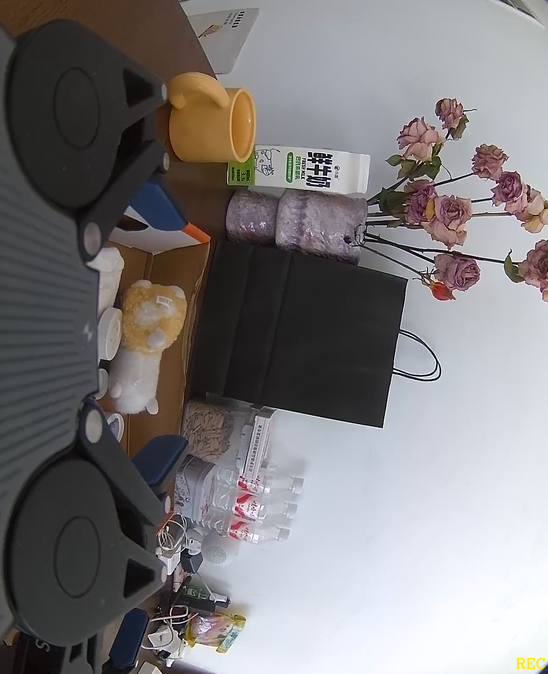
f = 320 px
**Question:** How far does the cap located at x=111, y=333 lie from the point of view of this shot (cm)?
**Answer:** 21.5 centimetres.

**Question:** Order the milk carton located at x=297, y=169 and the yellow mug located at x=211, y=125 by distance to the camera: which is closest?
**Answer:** The yellow mug.

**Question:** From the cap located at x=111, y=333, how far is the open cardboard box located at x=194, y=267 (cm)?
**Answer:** 12.9 centimetres.

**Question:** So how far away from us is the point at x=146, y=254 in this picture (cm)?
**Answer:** 31.7 centimetres.

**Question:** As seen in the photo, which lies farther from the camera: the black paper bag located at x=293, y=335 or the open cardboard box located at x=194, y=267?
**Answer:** The black paper bag.

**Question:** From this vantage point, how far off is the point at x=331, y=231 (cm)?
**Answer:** 49.2 centimetres.

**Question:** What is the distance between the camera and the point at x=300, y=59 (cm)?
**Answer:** 63.3 centimetres.

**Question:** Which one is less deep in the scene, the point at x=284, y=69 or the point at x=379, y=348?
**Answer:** The point at x=379, y=348.

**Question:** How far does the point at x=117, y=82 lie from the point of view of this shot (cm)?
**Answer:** 5.1 centimetres.

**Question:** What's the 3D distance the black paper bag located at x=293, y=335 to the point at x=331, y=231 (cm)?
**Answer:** 18.0 centimetres.

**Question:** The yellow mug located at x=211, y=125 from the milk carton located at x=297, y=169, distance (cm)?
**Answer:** 21.2 centimetres.

